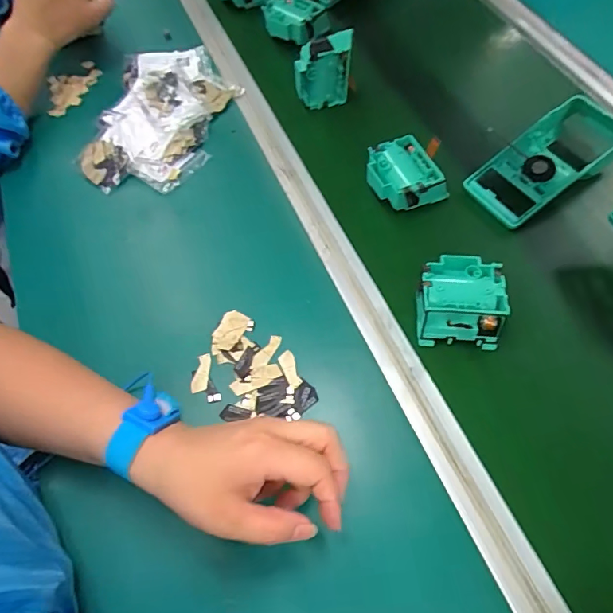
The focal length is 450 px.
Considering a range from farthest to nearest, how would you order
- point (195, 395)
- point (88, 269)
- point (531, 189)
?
point (88, 269)
point (531, 189)
point (195, 395)

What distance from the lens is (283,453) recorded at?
283 millimetres

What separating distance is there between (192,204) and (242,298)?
0.415ft

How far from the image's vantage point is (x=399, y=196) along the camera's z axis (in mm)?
487

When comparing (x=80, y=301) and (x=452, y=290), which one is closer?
(x=452, y=290)

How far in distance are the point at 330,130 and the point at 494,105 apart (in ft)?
0.855

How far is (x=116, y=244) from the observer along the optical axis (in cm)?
53.7

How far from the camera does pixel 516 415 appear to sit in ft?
1.366

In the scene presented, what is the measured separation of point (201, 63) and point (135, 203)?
0.921 feet

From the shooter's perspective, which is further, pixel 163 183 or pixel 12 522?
pixel 163 183

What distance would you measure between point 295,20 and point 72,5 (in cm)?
30.2

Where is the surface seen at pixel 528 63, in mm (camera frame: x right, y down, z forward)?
(332, -364, 675)

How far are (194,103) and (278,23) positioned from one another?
20.3 cm

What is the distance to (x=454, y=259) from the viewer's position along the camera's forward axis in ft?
1.441

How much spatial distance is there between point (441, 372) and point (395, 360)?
0.048 meters

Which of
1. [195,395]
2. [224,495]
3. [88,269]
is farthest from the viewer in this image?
[88,269]

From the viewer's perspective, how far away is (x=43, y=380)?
0.333m

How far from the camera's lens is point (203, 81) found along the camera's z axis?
2.103 feet

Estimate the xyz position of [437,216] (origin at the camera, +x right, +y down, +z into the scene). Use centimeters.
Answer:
(16.8, -11.6, 57.8)

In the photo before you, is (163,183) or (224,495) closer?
(224,495)

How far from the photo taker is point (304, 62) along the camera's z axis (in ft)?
1.852

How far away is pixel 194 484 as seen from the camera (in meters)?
0.276

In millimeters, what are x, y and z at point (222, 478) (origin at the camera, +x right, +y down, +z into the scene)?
(-51, 104, 274)
